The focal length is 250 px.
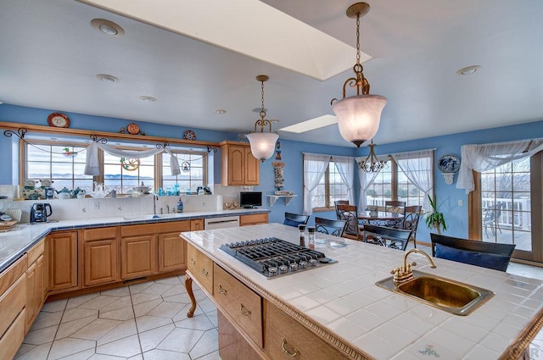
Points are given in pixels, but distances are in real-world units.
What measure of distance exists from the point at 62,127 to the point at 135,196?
4.27ft

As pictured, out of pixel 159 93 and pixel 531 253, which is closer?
pixel 159 93

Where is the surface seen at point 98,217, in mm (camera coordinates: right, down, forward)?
(-2506, 542, 3674)

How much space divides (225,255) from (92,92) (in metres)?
2.44

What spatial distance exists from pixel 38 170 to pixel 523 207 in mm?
7567

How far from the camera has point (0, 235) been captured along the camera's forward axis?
2.53m

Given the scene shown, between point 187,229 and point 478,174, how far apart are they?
17.7ft

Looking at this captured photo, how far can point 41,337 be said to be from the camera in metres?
2.30

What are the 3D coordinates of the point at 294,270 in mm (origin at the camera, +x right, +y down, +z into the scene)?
(131, 510, 1421)

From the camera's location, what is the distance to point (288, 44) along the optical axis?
219 centimetres

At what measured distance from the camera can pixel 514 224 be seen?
175 inches

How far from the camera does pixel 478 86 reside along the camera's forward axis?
8.66 feet

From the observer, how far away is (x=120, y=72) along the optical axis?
7.51 ft

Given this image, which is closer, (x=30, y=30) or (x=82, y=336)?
(x=30, y=30)

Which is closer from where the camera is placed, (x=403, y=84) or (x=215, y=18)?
(x=215, y=18)

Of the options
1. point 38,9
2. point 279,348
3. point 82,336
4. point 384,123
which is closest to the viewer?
point 279,348

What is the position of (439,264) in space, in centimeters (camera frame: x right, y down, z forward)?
(101, 51, 153)

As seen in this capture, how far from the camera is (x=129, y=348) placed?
2127mm

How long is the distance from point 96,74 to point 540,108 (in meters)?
5.31

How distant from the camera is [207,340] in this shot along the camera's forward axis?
2.24m

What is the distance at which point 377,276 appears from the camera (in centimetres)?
134

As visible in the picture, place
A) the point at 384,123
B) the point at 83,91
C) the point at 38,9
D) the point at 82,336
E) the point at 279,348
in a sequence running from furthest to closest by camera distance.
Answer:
1. the point at 384,123
2. the point at 83,91
3. the point at 82,336
4. the point at 38,9
5. the point at 279,348

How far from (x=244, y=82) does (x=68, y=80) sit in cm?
170
